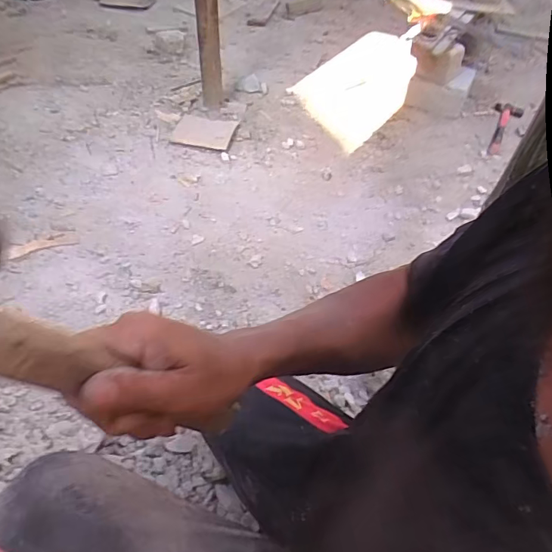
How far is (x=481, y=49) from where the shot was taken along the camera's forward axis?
1718 millimetres

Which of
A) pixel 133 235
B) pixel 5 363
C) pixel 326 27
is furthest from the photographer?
pixel 326 27

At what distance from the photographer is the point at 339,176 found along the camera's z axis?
1.328 metres

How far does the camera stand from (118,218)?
1.183 metres

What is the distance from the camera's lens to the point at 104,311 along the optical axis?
3.288 feet

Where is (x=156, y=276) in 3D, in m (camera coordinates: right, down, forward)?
(-0.272, 0.002, 1.076)

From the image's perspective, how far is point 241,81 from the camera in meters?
1.602

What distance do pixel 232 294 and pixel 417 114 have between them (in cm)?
94.3

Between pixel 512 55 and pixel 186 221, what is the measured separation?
4.762 ft

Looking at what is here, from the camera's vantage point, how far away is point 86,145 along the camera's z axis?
4.469ft

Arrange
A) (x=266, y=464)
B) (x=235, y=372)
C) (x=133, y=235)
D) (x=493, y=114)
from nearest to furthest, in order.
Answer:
(x=235, y=372), (x=266, y=464), (x=133, y=235), (x=493, y=114)

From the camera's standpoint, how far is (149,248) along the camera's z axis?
44.07 inches

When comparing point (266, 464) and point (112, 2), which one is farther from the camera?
point (112, 2)

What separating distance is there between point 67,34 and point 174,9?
1.573ft

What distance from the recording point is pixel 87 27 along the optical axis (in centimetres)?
180.6

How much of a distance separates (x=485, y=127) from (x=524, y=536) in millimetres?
1592

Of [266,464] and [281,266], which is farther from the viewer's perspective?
[281,266]

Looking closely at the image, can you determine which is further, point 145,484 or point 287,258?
point 287,258

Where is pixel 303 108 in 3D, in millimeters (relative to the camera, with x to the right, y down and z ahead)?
(91, -549, 1545)

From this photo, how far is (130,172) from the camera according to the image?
130.5cm

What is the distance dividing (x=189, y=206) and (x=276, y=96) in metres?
0.592

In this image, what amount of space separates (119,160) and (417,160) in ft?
2.840

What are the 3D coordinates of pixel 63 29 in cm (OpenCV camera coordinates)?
(-81.6, -94.6, 181.3)
